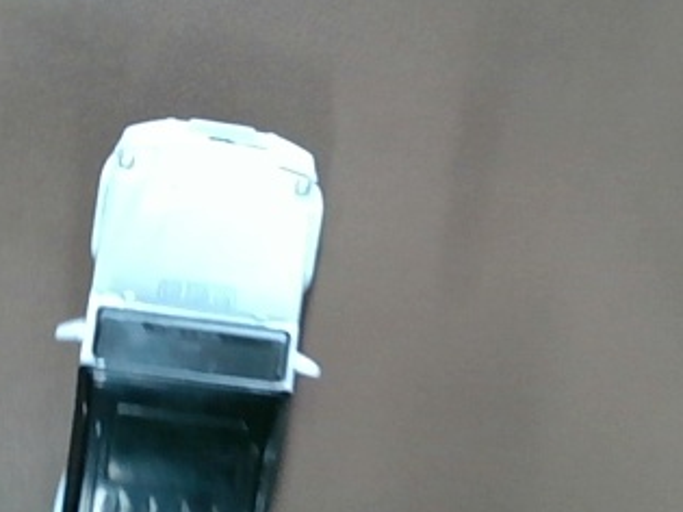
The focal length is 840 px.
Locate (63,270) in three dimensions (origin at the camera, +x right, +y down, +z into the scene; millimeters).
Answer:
(-71, 4, 209)

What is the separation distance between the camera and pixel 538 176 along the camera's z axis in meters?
0.23

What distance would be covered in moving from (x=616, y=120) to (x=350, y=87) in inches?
2.78

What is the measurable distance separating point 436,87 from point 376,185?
0.096 feet

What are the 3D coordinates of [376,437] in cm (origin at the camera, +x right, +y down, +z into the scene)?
(0.9, 4.8, 22.9)

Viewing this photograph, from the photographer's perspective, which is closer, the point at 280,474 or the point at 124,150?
the point at 124,150

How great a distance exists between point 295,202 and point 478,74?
61mm

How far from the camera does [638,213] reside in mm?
232

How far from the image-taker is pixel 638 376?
0.24m

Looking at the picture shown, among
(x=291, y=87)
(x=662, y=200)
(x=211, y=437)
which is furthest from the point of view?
(x=662, y=200)

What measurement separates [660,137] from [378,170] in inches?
2.95

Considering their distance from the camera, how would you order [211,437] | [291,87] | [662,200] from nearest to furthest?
[211,437]
[291,87]
[662,200]

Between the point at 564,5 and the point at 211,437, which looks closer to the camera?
the point at 211,437

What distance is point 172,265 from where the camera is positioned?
7.20 inches

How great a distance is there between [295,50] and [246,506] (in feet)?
0.36

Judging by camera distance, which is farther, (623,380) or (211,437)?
(623,380)

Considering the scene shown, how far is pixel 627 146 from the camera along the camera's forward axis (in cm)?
22.8

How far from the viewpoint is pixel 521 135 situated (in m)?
0.22

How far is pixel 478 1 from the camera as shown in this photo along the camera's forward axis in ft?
0.71

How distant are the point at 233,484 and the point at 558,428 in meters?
0.10

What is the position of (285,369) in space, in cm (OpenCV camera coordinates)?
(-1.2, 2.4, 17.6)

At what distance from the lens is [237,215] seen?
188 millimetres

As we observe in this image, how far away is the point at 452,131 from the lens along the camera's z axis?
0.22 meters
